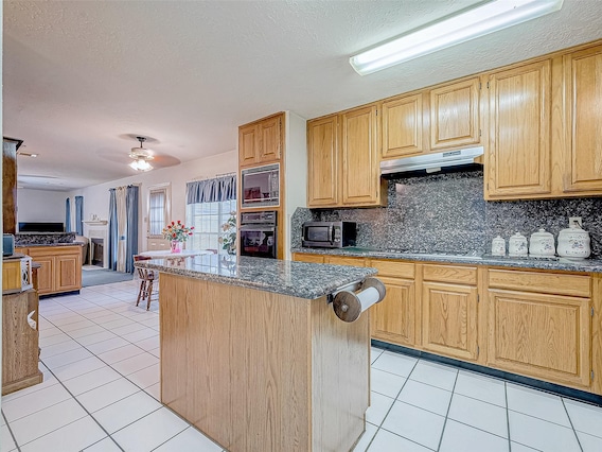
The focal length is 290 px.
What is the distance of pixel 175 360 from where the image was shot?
1.77 meters

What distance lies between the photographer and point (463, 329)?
2.25 m

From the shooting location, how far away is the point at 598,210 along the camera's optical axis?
2.19m

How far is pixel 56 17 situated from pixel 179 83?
2.96 feet

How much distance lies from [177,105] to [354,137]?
6.20ft

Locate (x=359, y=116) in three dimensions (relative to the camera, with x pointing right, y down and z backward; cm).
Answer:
(62, -116, -307)

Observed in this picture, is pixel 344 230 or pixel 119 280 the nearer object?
pixel 344 230

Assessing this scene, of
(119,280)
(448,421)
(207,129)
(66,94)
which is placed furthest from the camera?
(119,280)

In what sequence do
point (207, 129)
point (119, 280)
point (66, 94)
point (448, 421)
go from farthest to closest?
point (119, 280)
point (207, 129)
point (66, 94)
point (448, 421)

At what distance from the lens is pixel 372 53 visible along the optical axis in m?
2.10

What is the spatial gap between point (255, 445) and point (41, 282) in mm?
5011

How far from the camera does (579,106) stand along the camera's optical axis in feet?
6.69

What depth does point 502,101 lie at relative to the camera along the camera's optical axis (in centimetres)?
230

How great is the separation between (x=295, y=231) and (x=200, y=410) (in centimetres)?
199

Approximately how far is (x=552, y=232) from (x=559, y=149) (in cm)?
69

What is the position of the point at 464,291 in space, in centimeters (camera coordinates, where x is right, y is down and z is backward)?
(127, 51, -224)

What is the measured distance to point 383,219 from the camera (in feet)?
10.4

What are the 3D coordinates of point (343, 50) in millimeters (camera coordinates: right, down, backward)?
(313, -1270, -2104)

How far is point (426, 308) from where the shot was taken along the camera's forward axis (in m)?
2.41

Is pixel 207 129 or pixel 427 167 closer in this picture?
pixel 427 167

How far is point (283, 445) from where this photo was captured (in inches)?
48.8

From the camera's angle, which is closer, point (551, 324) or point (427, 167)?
point (551, 324)

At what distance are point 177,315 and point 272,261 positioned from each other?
0.66m
